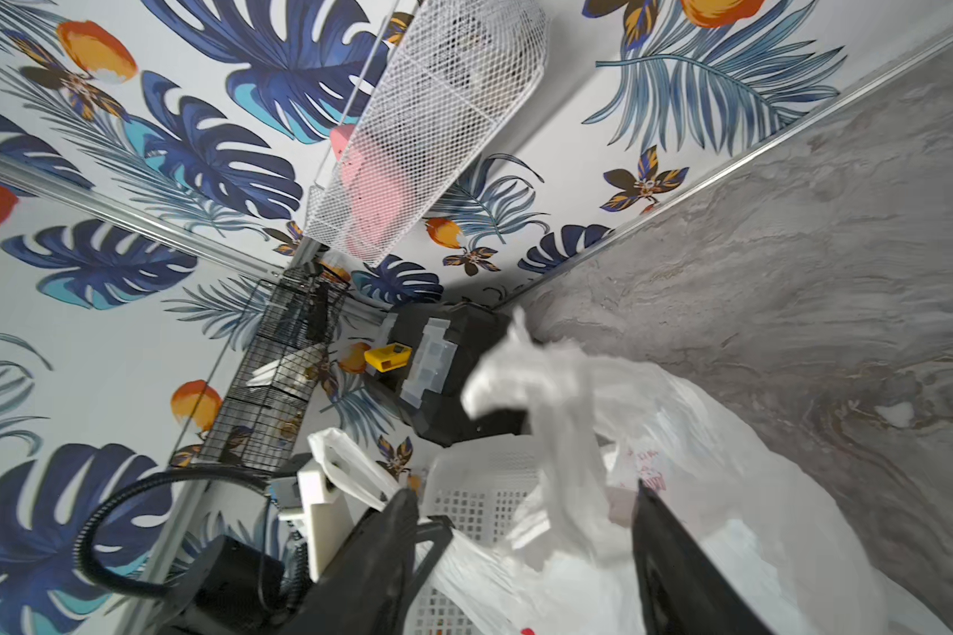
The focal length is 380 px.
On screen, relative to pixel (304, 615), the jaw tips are higher.
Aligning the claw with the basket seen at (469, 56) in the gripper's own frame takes 6 cm to the left and 12 cm up.
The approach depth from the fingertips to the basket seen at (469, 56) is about 37 cm.
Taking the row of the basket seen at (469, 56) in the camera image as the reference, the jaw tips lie below it.
